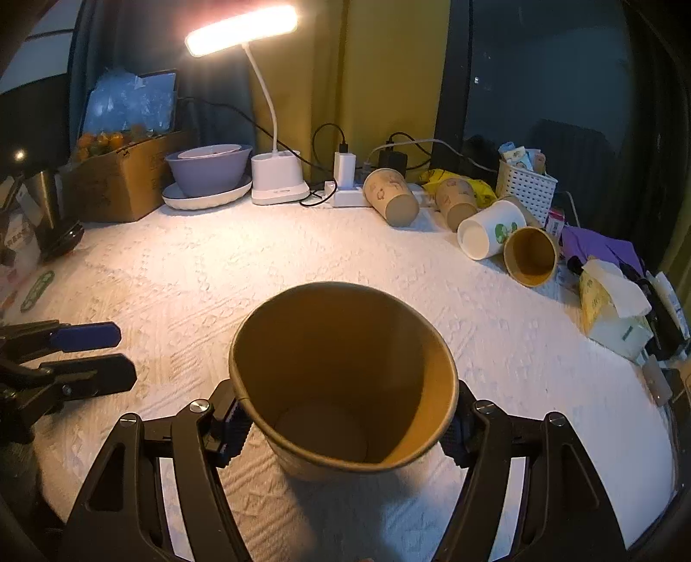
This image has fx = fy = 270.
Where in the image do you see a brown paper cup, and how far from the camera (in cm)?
(346, 381), 12.5 centimeters
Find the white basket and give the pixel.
(525, 188)
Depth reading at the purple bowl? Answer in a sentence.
It's roughly 36.4 centimeters from the lens.
